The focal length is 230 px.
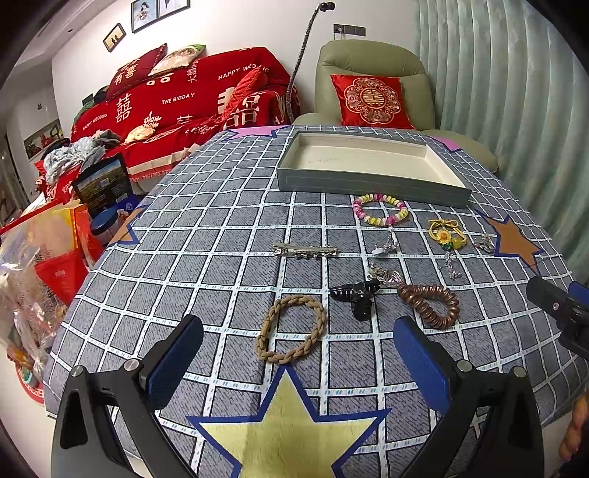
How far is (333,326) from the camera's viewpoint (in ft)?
0.55

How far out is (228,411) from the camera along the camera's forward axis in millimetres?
120

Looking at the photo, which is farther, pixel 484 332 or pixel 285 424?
pixel 484 332

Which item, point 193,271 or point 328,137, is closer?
point 193,271

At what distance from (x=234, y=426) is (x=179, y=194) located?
1.109ft

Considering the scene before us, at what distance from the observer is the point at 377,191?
0.29 metres

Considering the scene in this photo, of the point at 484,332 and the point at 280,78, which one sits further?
the point at 280,78

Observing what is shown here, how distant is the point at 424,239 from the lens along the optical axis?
23.3 centimetres

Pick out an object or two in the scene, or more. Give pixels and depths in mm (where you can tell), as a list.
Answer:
- red-covered sofa (176, 103): 1302 mm
- pink-yellow bead bracelet (380, 209)
- grey tray (368, 183): 282 mm
- red cushion (372, 99): 959 mm
- braided tan band (292, 328)
- silver hair clip (305, 251): 225 mm

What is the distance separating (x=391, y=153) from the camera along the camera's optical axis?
1.386 feet

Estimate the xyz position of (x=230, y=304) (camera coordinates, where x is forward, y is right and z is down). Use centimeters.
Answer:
(18.5, -5.7, 4.5)

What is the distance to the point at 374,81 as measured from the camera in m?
0.95

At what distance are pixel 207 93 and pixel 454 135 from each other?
5.372 ft

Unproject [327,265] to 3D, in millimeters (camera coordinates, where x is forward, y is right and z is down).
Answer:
(212, 28, 13)

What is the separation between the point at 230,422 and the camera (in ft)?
0.38

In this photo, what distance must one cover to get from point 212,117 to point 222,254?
1.37m

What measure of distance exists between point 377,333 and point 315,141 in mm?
412

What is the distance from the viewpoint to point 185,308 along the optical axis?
0.18 metres
